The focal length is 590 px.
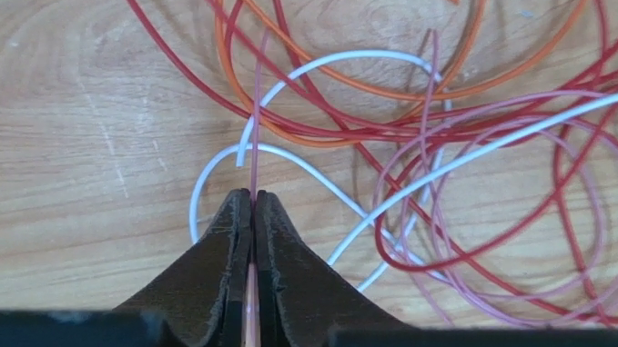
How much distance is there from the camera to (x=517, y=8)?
6.93 inches

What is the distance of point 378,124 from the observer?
0.179 metres

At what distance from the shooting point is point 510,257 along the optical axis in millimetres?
198

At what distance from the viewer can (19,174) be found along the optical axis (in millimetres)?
172

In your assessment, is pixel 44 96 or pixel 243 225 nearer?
pixel 243 225

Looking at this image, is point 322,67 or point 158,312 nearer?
point 158,312

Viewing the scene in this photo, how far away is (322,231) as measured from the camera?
188mm

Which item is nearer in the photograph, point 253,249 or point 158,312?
point 158,312

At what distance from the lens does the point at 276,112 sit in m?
0.176

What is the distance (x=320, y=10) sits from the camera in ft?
0.557

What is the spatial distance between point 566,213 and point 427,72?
0.213 ft

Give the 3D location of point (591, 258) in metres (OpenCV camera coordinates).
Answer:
(0.090, 0.027, 0.201)

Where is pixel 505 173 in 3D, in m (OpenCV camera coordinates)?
(0.060, 0.000, 0.190)

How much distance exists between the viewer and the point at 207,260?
0.098 m

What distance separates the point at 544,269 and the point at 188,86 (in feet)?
0.420

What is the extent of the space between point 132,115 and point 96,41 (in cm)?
2.4

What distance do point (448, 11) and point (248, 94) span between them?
6.3 cm

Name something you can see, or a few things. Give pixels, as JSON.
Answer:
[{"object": "thin pink cable", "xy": [255, 164]}]
